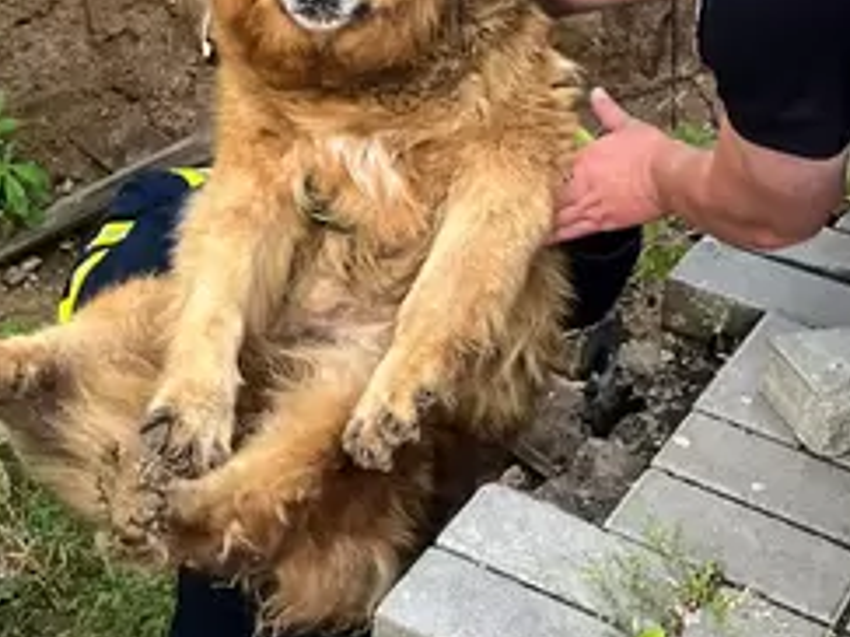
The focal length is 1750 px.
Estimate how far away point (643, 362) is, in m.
3.377
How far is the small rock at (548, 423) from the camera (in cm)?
331.6
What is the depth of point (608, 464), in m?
3.033
